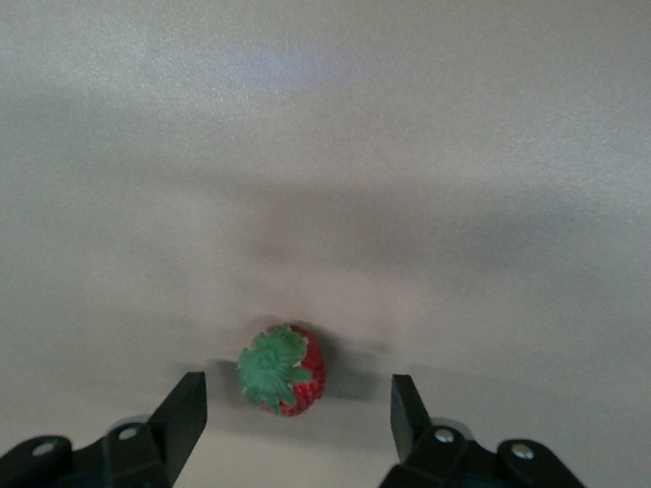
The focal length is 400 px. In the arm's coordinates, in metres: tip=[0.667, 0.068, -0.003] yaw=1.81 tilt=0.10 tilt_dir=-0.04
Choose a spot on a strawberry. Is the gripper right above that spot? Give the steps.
Strawberry: at (283, 368)
Where the gripper would land: (302, 388)
Offset right in the picture ~ -0.004 m
Offset up in the picture ~ 0.021 m
Picture right, in the arm's axes = (cos(yaw), sin(yaw)) = (cos(1.81), sin(1.81)) = (-0.237, 0.972)
Picture up, in the arm's axes = (-sin(yaw), cos(yaw)) = (-0.972, -0.237)
Move = offset right * picture right + offset up * picture up = -0.004 * (-0.237, 0.972) + 0.021 * (-0.972, -0.237) = (-0.019, -0.009) m
Target = tip + move = (0.667, 0.068) + (-0.019, -0.009) = (0.648, 0.059) m
Distance to move = sqrt((-0.019)**2 + (-0.009)**2) = 0.021 m
Lined up (within 0.02 m)? 0.021 >= 0.02, so no
